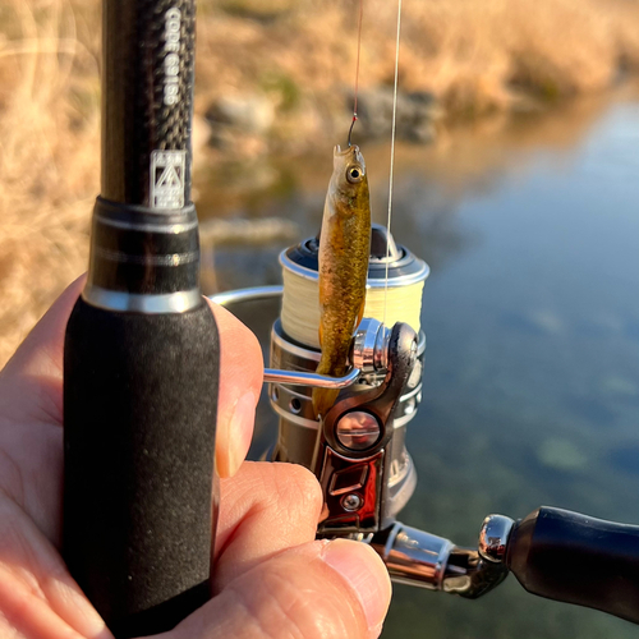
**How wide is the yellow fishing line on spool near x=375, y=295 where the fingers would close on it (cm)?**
around 4.1cm

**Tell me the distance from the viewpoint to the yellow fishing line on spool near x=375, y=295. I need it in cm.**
around 34.2cm

